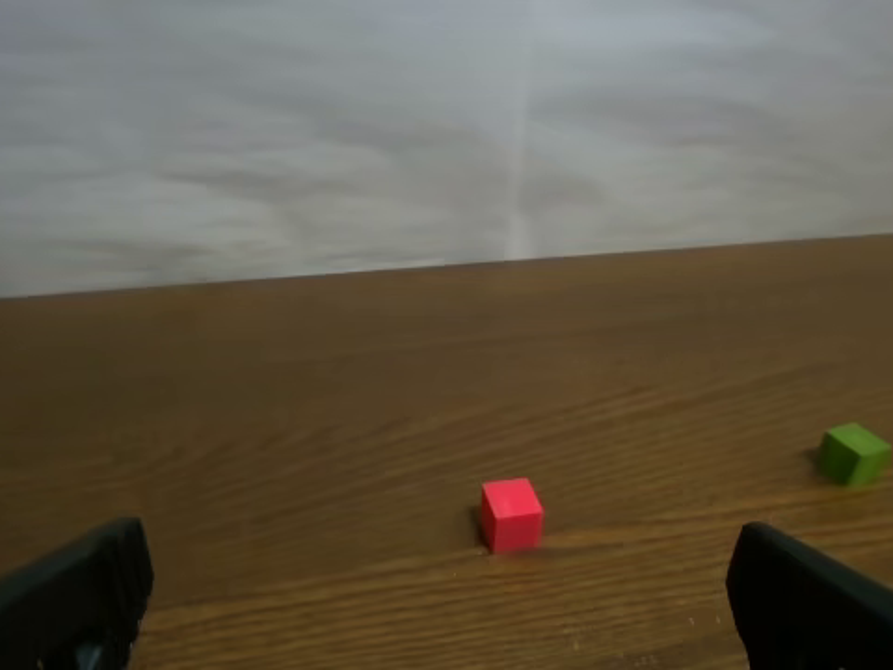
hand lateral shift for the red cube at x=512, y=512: right 3.1 cm
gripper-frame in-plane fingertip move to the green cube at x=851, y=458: right 24.1 cm and down 15.6 cm
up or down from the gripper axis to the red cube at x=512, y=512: down
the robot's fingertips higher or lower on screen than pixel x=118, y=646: higher
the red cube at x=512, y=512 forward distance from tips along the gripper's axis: 17.0 cm
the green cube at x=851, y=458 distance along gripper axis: 23.9 cm
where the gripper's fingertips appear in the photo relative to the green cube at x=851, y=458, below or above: below
